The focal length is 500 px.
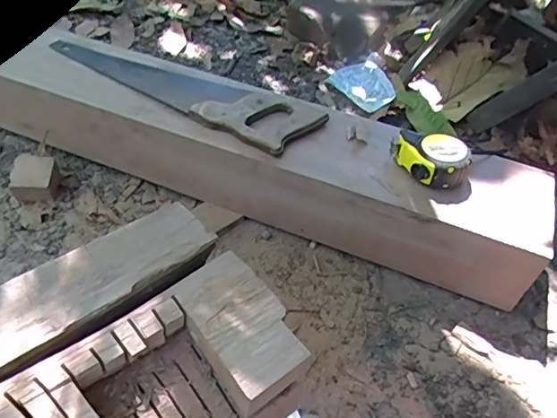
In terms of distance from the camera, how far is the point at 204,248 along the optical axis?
40.6cm

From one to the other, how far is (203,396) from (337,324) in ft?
1.259

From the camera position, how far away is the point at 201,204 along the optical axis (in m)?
0.870

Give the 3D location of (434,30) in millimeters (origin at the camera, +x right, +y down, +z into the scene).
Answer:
(355, -407, 1139)

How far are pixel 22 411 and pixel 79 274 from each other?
0.100 metres

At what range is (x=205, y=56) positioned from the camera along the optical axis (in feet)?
3.991

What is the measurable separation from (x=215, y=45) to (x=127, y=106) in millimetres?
516

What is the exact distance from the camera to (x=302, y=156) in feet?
2.445

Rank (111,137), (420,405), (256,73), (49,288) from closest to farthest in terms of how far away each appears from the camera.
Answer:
(49,288) → (420,405) → (111,137) → (256,73)

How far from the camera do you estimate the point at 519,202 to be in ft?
2.261

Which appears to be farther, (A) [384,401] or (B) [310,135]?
(B) [310,135]

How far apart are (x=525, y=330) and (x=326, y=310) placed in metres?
0.284

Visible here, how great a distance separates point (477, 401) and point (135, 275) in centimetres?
49.7

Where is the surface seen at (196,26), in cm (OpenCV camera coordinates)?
(-21.4, -47.9, 131.3)

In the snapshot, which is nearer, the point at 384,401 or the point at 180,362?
the point at 180,362

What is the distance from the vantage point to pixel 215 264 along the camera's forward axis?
15.49 inches

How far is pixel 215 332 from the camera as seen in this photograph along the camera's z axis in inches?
13.98

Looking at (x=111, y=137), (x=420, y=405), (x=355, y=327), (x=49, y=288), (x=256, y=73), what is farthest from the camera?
(x=256, y=73)

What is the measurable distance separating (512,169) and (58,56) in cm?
79.4

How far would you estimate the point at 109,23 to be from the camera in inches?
49.90

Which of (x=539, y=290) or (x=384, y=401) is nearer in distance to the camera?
(x=384, y=401)

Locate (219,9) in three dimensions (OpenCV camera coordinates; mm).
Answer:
(-160, -540, 1354)

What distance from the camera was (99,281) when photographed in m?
0.374
